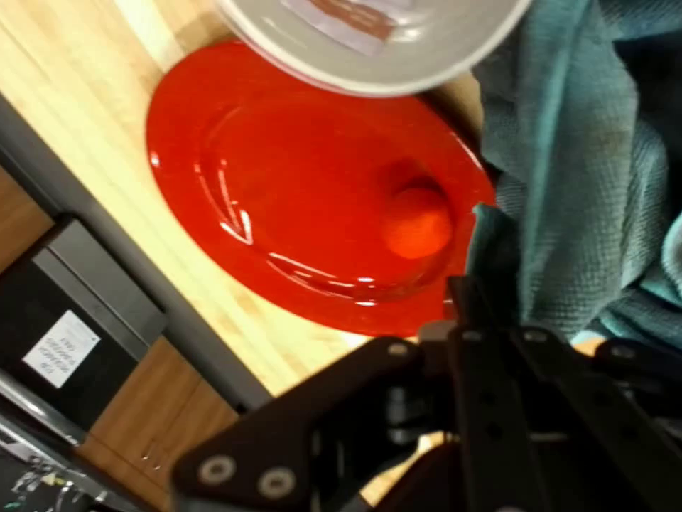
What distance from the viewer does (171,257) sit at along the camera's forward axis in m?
0.526

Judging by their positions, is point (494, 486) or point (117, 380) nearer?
point (494, 486)

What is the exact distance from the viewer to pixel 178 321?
302.4cm

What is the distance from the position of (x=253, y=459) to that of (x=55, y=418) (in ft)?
9.326

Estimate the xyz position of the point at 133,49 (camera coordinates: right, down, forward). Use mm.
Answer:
(-134, -134, 349)

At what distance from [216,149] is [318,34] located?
0.221 metres

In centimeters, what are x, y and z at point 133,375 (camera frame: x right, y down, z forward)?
(-110.3, 64.0, 287.8)

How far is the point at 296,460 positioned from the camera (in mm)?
87

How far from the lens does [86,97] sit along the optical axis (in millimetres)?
401

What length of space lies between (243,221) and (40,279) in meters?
2.443

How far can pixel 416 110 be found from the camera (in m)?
0.268

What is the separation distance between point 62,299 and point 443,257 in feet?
8.571

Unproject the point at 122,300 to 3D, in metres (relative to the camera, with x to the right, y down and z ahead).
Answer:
(-1.135, 0.232, 2.821)

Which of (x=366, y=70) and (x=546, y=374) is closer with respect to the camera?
(x=546, y=374)

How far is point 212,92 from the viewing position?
0.322 metres

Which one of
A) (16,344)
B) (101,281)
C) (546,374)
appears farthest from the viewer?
(101,281)

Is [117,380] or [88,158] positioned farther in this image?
[117,380]

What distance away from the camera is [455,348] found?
0.119 m

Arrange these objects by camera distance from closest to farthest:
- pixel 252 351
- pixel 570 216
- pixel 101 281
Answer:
1. pixel 570 216
2. pixel 252 351
3. pixel 101 281

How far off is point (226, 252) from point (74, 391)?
2.536 meters

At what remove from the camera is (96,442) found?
270.4 cm

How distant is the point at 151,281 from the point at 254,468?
294.9cm

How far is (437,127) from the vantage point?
10.62 inches
